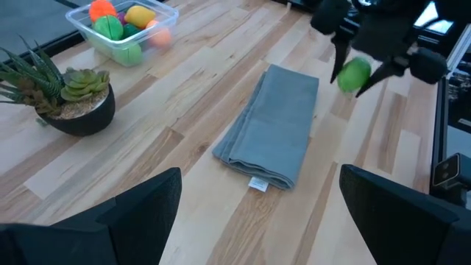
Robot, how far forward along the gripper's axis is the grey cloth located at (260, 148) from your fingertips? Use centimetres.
23.2 centimetres
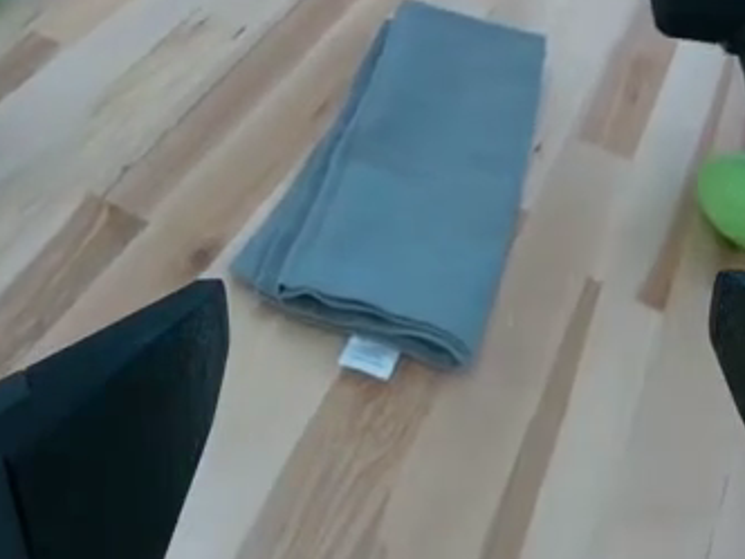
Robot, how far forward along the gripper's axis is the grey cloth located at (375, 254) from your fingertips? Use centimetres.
23.4 centimetres
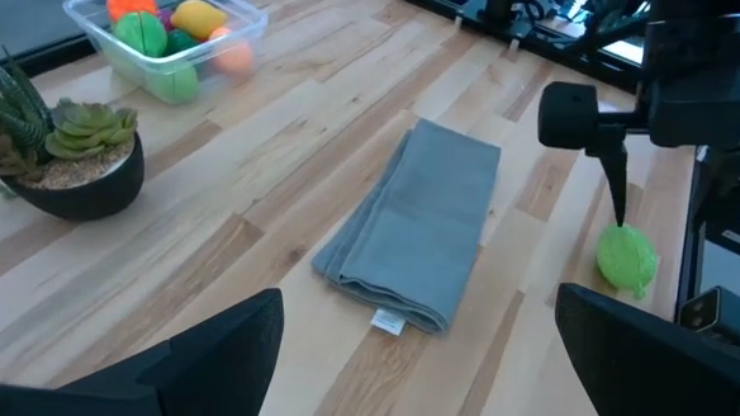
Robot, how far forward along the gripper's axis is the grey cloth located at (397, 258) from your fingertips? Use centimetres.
23.5 centimetres
